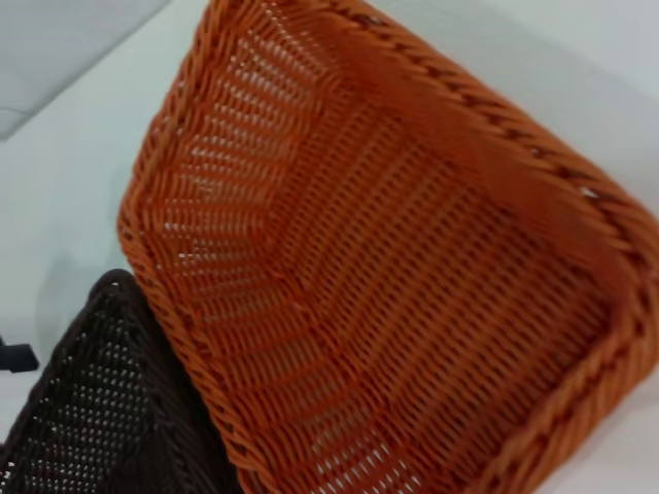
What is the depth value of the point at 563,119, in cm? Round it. 33 cm
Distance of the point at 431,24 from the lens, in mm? 387 mm
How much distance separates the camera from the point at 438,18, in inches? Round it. 15 in
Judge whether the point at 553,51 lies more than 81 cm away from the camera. no
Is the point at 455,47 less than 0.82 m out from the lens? yes
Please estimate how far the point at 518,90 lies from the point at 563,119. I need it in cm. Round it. 3 cm
